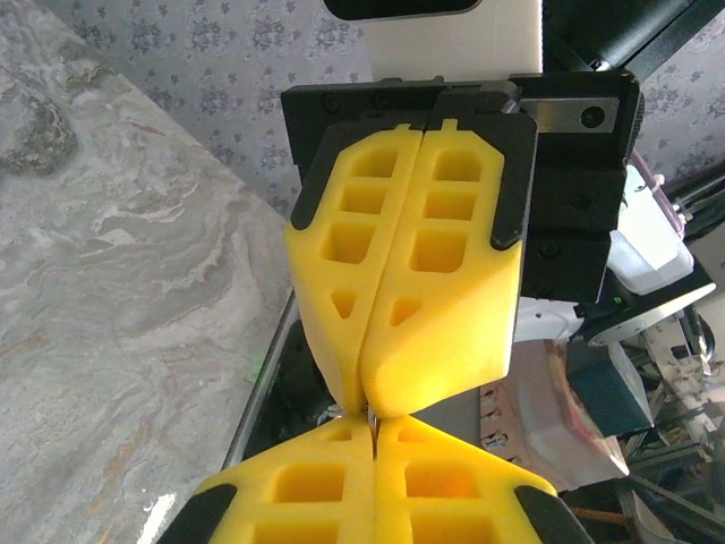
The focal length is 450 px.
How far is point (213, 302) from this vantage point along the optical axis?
0.501 meters

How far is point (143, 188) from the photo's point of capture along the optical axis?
0.508 m

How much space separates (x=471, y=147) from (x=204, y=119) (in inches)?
25.97

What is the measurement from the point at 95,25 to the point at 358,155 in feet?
2.280

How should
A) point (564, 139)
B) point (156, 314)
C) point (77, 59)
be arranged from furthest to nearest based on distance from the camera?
point (77, 59), point (156, 314), point (564, 139)

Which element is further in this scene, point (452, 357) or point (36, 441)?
point (36, 441)

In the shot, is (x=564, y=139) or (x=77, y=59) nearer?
(x=564, y=139)

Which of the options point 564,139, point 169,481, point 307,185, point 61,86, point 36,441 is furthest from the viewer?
point 61,86

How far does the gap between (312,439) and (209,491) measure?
0.020 m

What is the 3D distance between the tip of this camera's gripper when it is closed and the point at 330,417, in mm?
418

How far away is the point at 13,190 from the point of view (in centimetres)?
39.6

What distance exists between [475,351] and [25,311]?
0.400 metres

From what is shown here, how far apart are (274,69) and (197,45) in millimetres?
109

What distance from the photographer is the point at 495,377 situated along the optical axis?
0.096 m

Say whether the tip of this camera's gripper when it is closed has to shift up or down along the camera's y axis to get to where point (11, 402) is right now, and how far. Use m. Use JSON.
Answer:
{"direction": "down", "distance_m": 0.059}

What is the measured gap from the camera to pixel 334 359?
0.082 metres

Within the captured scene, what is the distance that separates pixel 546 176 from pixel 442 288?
0.223 feet

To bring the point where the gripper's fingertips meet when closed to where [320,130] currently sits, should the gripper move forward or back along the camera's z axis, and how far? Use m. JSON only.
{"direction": "forward", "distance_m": 0.043}

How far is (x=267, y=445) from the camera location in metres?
0.453

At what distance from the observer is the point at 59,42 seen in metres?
0.527

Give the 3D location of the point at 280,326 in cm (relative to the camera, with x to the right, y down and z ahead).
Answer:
(-11.0, 6.8, 56.1)

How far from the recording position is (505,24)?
0.380ft

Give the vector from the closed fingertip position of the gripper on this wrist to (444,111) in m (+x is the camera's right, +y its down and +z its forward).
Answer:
(0.018, -0.075, 0.018)

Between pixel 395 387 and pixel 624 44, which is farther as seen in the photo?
pixel 624 44

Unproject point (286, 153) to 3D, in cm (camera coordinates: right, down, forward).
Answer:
(-12.6, -18.3, 68.3)

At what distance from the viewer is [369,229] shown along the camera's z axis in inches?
3.70

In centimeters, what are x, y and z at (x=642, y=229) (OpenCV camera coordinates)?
(19.7, -3.1, 31.6)
